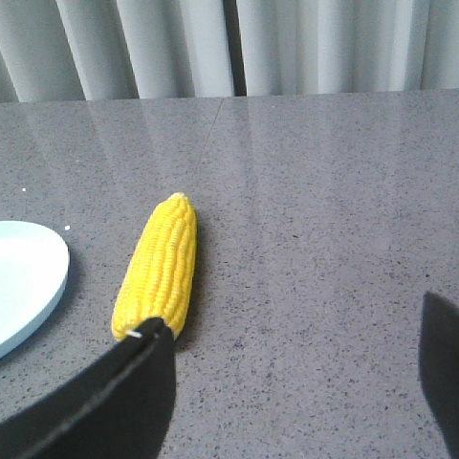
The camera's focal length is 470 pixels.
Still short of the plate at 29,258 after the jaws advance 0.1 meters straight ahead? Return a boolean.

true

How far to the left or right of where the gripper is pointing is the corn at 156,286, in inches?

left 4.0 inches

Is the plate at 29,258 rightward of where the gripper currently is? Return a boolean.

false

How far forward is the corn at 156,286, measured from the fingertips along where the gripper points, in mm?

about 202 millimeters

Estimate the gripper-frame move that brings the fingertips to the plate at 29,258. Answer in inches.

left 9.5 inches; down 4.5 inches; forward 11.5 inches

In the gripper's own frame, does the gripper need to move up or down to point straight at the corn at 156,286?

down

